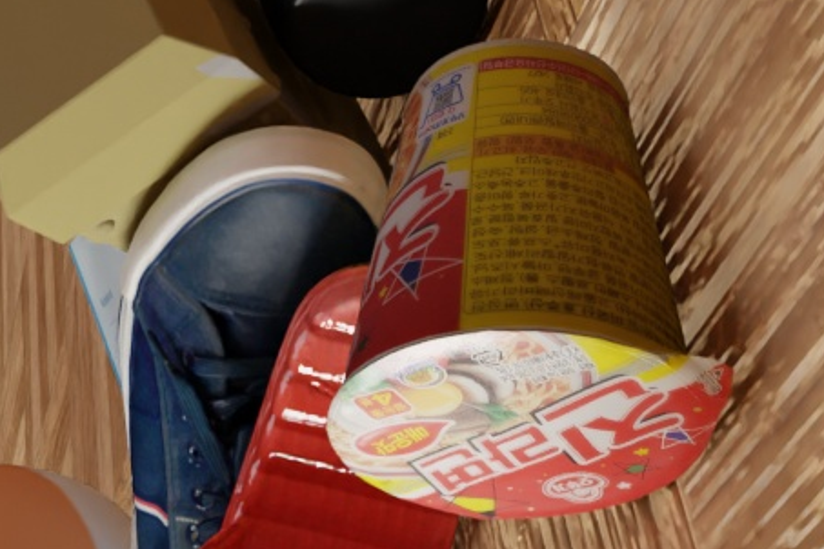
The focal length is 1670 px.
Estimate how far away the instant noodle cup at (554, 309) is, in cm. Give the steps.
Edge pixels: (539, 40), (539, 517)
True size ~ 13.5 cm
Apparent size = 517 - 40 = 477 px
Depth = focal length * true size / apparent size = 1670 * 13.5 / 477 = 47.3 cm
